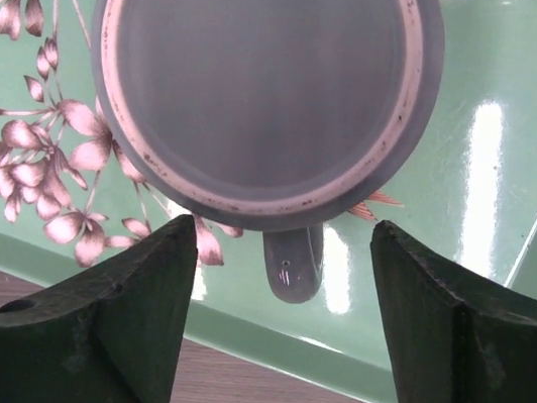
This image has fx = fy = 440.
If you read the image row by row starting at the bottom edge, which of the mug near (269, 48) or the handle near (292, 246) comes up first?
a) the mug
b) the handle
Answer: b
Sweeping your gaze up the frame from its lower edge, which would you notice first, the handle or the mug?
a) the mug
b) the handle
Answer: b
